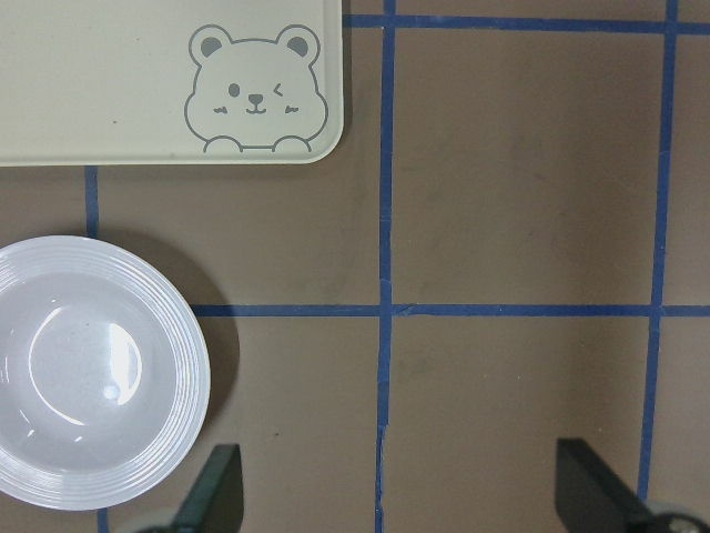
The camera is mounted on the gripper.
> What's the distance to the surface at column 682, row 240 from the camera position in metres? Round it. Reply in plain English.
Maybe 0.44 m.
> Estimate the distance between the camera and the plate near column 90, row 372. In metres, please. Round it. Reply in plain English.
Roughly 0.43 m from the viewpoint.
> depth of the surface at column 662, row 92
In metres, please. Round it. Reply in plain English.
The depth is 0.43 m.
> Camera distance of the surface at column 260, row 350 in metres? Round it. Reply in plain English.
0.44 m.
